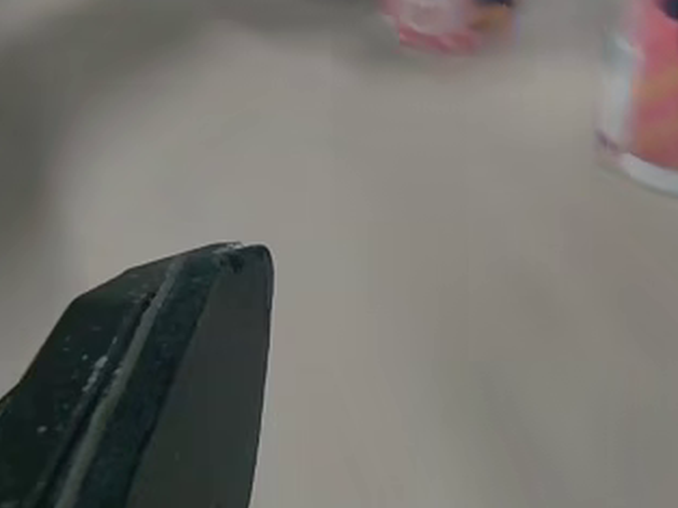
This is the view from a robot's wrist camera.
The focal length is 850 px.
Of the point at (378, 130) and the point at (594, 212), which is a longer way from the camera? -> The point at (378, 130)
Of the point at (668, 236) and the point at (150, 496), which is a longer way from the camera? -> The point at (668, 236)
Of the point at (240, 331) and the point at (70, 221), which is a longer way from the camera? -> The point at (70, 221)
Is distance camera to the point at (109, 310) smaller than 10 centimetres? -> Yes
